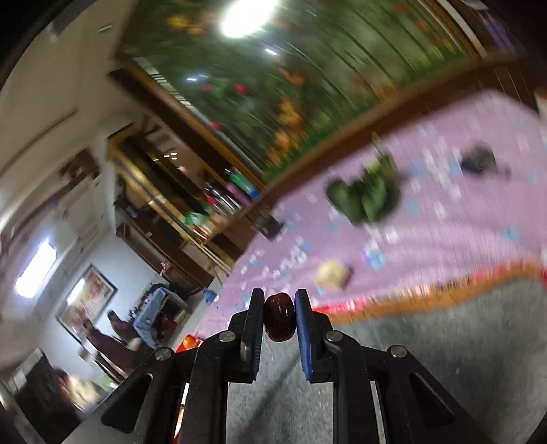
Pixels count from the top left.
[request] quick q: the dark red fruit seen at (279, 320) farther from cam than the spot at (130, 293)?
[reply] Nope
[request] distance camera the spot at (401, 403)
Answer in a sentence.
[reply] The camera is separated from the spot at (401, 403) by 0.04 m.
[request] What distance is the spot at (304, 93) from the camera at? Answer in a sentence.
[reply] From where the picture was taken, the spot at (304, 93) is about 1.02 m away.
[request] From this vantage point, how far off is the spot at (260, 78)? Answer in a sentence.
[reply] The estimated depth of the spot at (260, 78) from the camera is 1.01 m.
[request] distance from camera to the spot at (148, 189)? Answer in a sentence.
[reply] From the lens, the spot at (148, 189) is about 2.08 m away.
